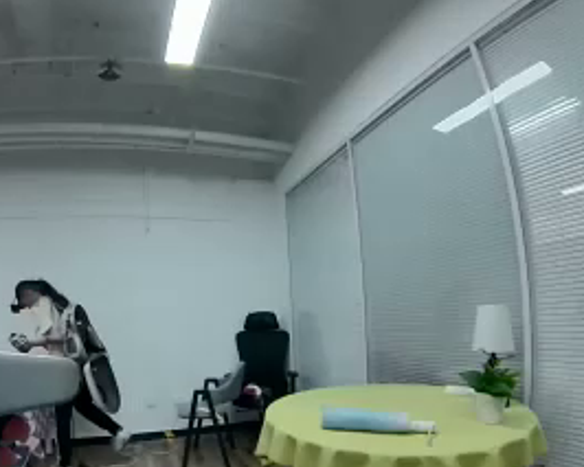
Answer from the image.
Comparing how far the umbrella at 380,419 and point 178,433 are from the camera, the nearer is the umbrella at 380,419.
Comparing how far point 431,279 and point 42,82 are from the camera, the nearer is point 431,279.
Comparing how far point 220,404 and point 203,80 are from the camera, the nearer is point 220,404.
